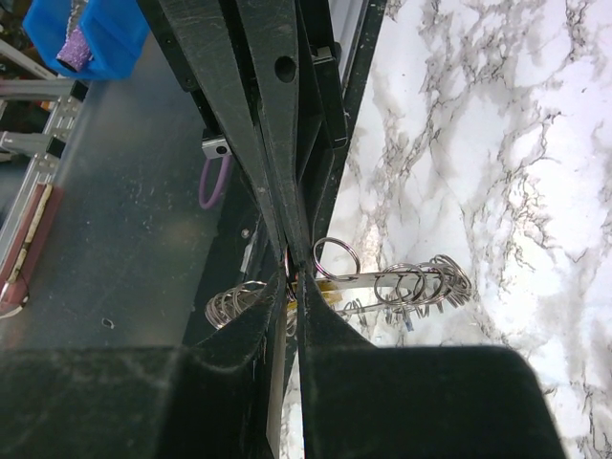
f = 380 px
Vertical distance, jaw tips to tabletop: 0.272 m
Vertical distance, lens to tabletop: 0.408 m
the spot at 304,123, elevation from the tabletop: 0.266 m
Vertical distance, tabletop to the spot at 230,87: 0.306 m
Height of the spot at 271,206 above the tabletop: 0.283 m
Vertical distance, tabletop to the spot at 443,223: 0.000 m
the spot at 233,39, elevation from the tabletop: 0.313 m
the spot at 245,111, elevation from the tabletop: 0.300 m
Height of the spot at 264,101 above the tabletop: 0.299 m
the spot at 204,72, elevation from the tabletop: 0.312 m
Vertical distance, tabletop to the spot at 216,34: 0.318 m
